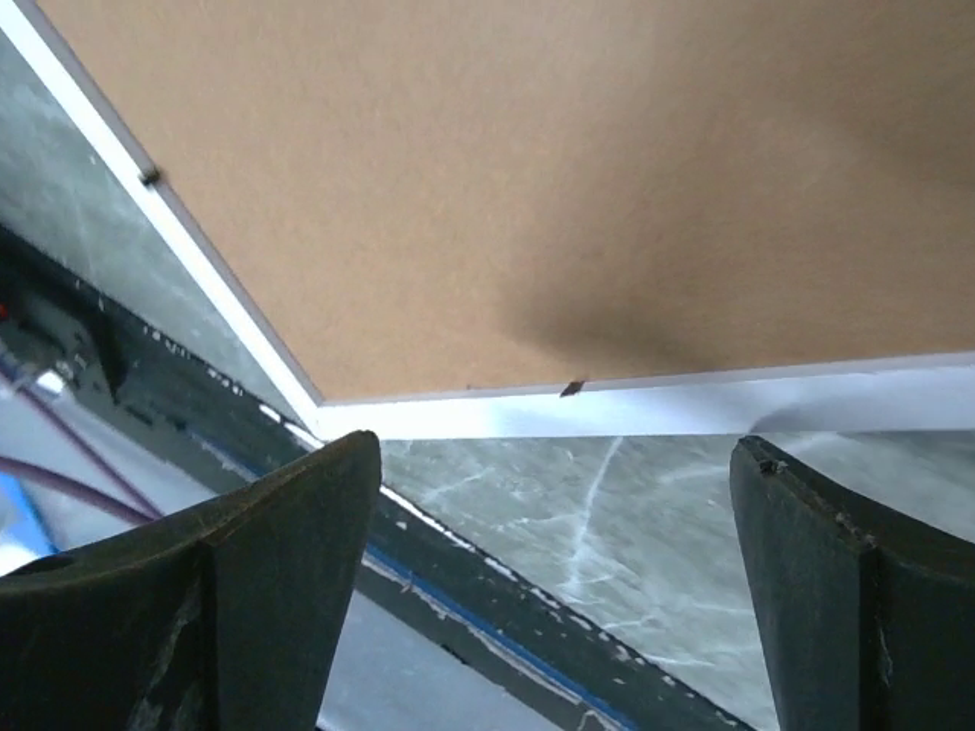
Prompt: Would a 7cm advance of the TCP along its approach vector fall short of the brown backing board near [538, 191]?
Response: no

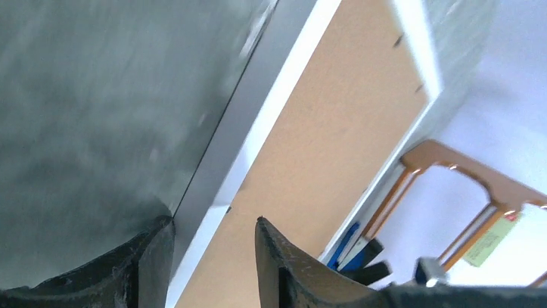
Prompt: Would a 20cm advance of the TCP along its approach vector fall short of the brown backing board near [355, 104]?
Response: no

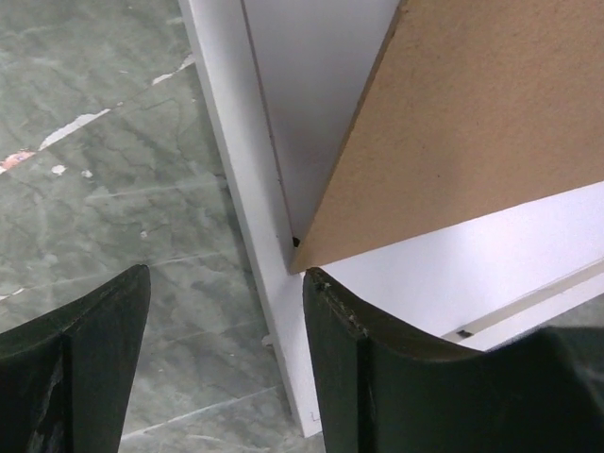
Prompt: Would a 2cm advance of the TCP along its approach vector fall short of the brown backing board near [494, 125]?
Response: yes

